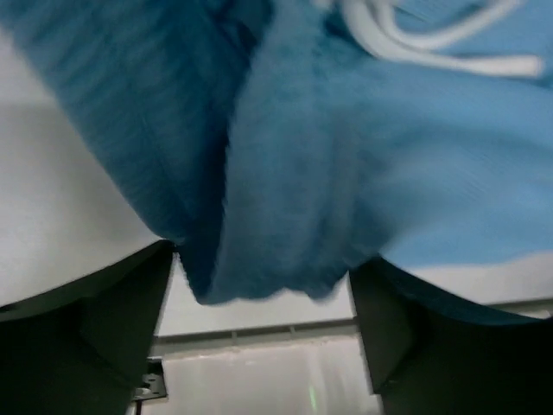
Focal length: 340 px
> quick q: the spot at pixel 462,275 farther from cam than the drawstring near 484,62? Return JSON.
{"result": true}
